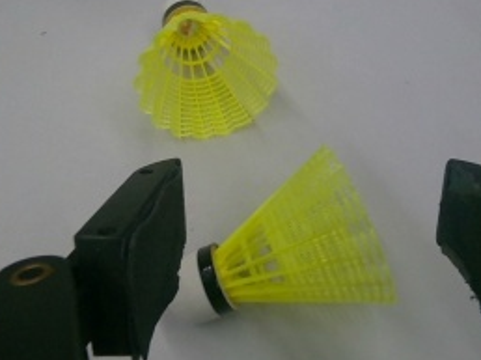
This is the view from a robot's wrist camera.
The yellow shuttlecock at column 204, row 81 sits 209mm from the camera.
The breadth of the yellow shuttlecock at column 204, row 81 is about 62mm.
